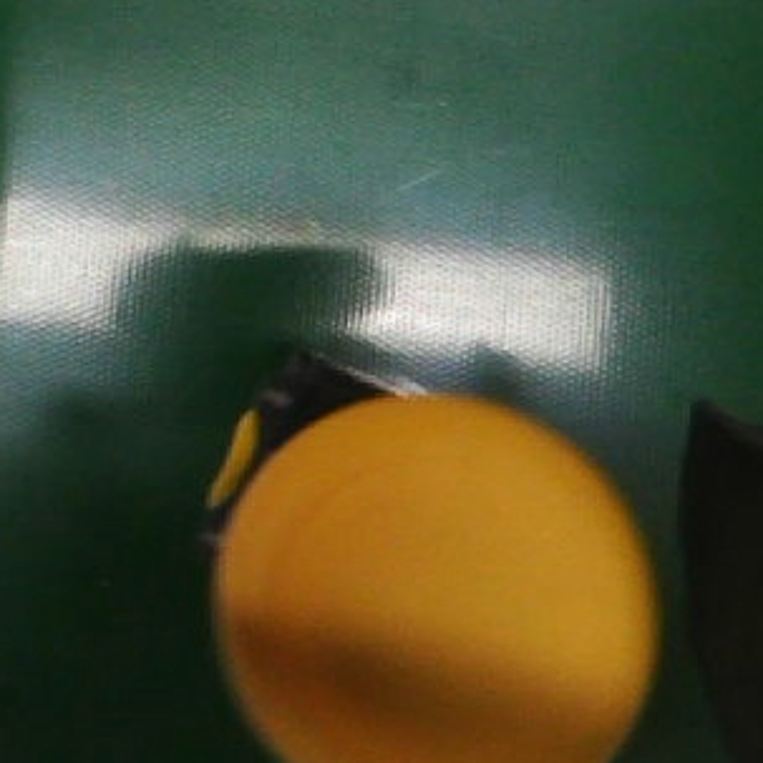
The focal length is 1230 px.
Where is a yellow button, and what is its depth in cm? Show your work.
Location: (436, 598)
Edge pixels: (217, 616), (655, 616)
Size in the image = 655 − 217 = 438 px
Physical size ≈ 4.3 cm
Distance from the camera = focal length × physical size / size in the image = 1230 × 4.3 / 438 = 12.1 cm
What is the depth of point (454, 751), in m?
0.117
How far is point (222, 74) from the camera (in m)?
0.185
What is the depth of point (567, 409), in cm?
18.3
